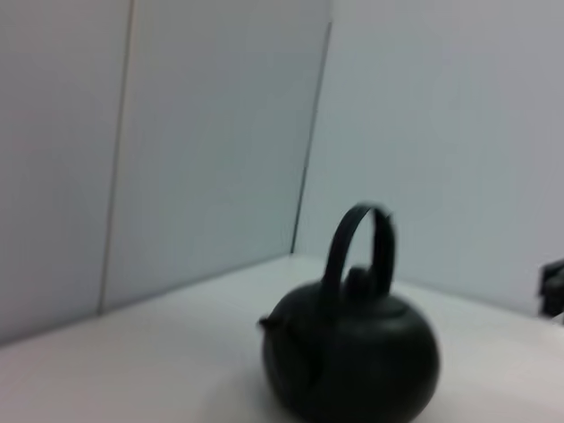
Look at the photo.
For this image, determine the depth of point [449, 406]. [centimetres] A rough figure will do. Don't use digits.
Forty-five centimetres.

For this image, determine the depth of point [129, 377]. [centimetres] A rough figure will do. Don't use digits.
Forty-two centimetres.

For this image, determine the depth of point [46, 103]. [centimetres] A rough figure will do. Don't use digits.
Forty-three centimetres.

